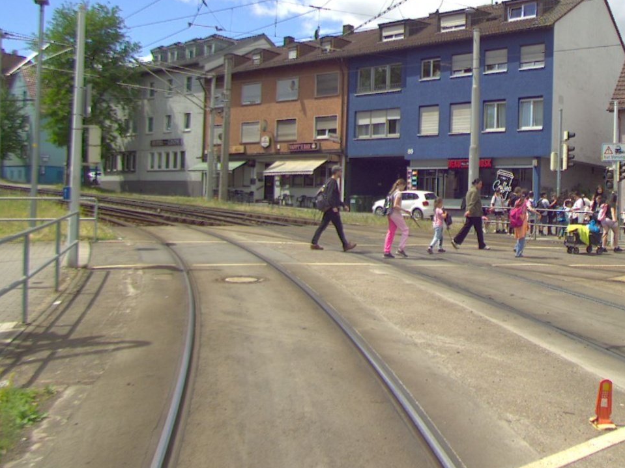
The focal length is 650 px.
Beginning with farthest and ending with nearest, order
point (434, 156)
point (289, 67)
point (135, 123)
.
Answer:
point (135, 123) → point (289, 67) → point (434, 156)

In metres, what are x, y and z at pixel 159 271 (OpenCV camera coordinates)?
(-2.24, 0.53, 10.34)

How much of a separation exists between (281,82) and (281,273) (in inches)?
1486

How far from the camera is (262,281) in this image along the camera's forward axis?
9.32 metres

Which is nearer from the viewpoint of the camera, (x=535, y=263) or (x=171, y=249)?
(x=535, y=263)

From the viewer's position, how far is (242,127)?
162 ft

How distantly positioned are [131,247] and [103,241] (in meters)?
1.15

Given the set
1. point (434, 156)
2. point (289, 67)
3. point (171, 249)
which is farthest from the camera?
point (289, 67)

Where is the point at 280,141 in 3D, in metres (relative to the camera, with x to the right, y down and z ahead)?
(-2.14, -6.26, 46.23)

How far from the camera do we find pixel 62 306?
7956 mm

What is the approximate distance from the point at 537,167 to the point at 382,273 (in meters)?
24.5

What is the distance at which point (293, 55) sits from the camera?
150 feet

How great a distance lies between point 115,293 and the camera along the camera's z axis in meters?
8.70

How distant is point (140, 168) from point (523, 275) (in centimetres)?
5227

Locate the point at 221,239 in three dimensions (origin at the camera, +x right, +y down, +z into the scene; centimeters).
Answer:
(-199, 10, 1525)

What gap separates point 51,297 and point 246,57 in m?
45.0

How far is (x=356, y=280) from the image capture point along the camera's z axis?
954 cm

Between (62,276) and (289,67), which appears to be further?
(289,67)

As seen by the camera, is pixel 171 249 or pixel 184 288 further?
pixel 171 249

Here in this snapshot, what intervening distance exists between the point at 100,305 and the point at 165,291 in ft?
2.87

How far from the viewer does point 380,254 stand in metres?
13.2

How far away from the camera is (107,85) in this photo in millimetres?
56284

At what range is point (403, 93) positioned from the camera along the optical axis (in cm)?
3832
